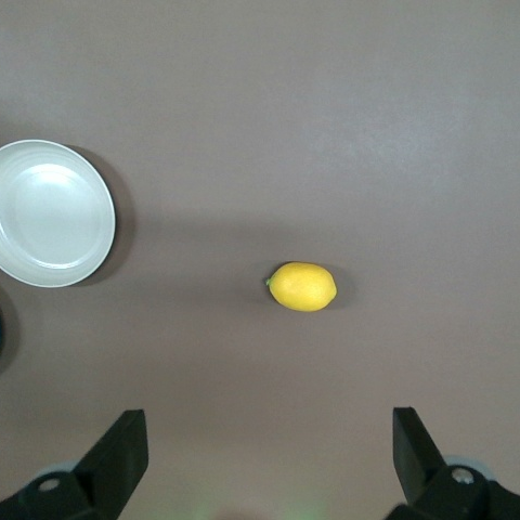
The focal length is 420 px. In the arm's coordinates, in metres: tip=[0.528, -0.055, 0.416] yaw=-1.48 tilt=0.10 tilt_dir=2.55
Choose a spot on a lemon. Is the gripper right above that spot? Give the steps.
Lemon: pixel (301, 286)
Where the gripper would land: (306, 247)
Error right in the image ≈ -0.004 m
Error up in the image ≈ -0.041 m
Image right, in the arm's axes = (cos(yaw), sin(yaw)) = (cos(-1.48), sin(-1.48)) = (0.091, -0.996)
Image up, in the arm's axes = (-sin(yaw), cos(yaw)) = (0.996, 0.091)
Move = error right · image right + error up · image up = -0.004 · (0.091, -0.996) + (-0.041) · (0.996, 0.091) = (-0.041, 0.000) m
New position = tip + move = (0.528, -0.055) + (-0.041, 0.000) = (0.487, -0.055) m
Distance to move = √((-0.041)² + 0.000²) = 0.041 m
Lined up (within 0.02 m)? 0.041 ≥ 0.02, so no
